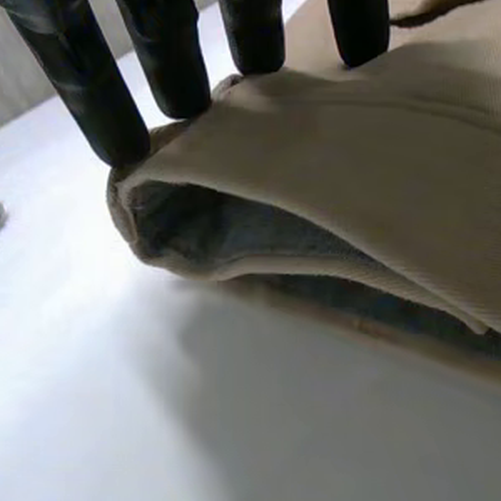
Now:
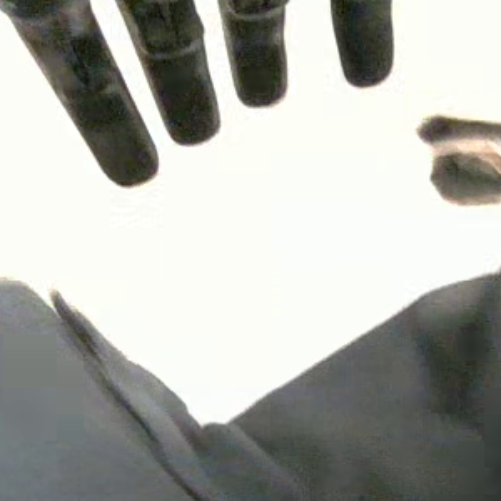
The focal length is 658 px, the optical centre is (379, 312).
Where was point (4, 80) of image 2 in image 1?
out of view
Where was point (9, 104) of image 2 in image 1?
out of view
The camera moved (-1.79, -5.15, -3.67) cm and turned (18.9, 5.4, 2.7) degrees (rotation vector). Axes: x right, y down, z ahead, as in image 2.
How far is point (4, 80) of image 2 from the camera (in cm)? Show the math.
Same point in image 1: out of view, so can't triangulate
Depth by eye: about 57.8 cm
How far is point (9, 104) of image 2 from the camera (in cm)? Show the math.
Same point in image 1: out of view, so can't triangulate
Depth by eye: about 58.2 cm
